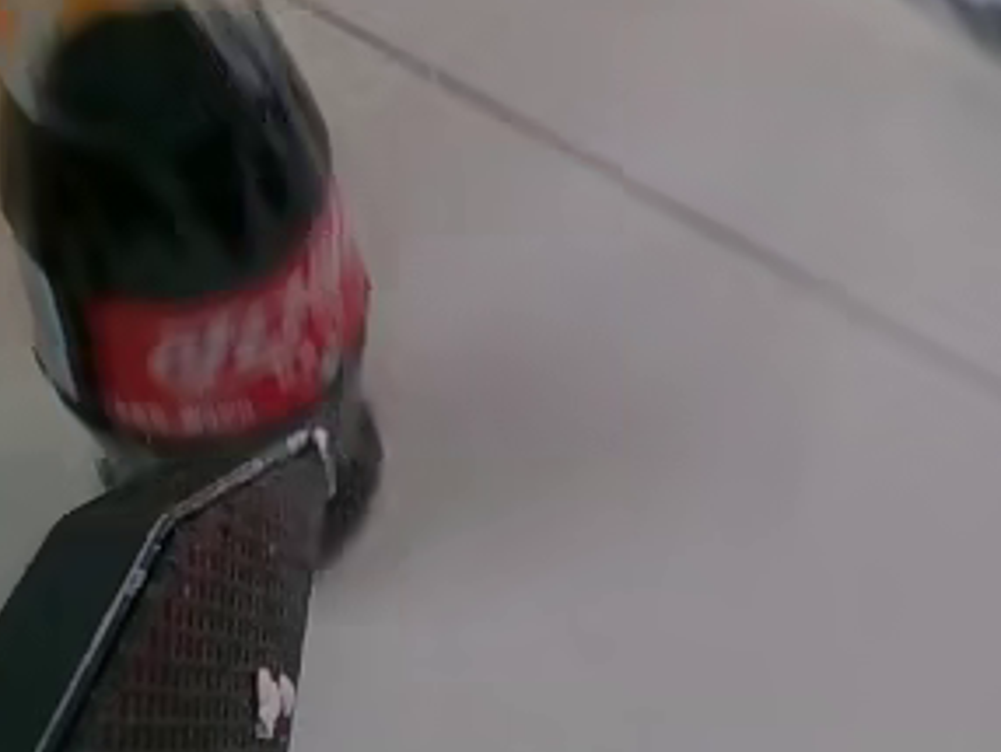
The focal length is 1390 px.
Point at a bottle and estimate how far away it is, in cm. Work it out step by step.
Position in the image: (169, 176)
Endpoints: (3, 172), (314, 104)
Size in pixels = sqrt((314 - 3)^2 + (172 - 104)^2) = 318 px
Physical size ≈ 4.5 cm
Distance from the camera = focal length * physical size / size in pixels = 1390 * 4.5 / 318 = 19.7 cm
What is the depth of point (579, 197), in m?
0.359
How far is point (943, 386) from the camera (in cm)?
34.9
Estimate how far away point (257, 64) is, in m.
0.195
